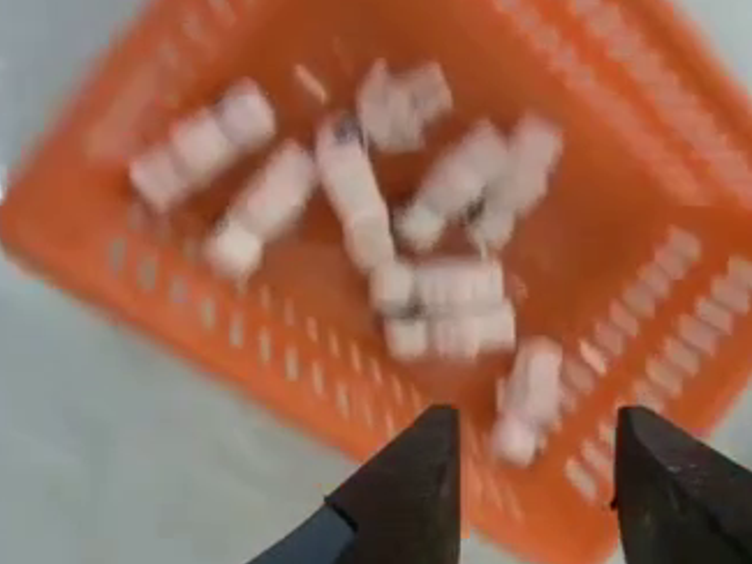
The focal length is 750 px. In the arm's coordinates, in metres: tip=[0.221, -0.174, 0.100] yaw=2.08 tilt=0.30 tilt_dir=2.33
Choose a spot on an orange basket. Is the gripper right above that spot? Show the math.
Orange basket: at (440, 211)
Where the gripper would land: (417, 289)
Gap right in the image ≈ 0.006 m
Gap up in the image ≈ 0.021 m
Image right, in the arm's axes = (cos(yaw), sin(yaw)) = (cos(2.08), sin(2.08)) = (-0.487, 0.873)
Image up, in the arm's axes = (-sin(yaw), cos(yaw)) = (-0.873, -0.487)
Move = gap right × image right + gap up × image up = 0.006 × (-0.487, 0.873) + 0.021 × (-0.873, -0.487) = (-0.021, -0.005) m
Goal = tip + move = (0.221, -0.174) + (-0.021, -0.005) = (0.200, -0.179) m
Distance to move = √((-0.021)² + (-0.005)²) = 0.022 m
Lined up (within 0.02 m)? 0.022 ≥ 0.02, so no
